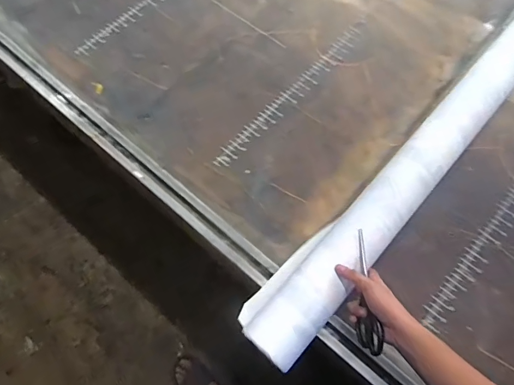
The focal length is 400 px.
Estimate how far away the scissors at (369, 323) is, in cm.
66.8
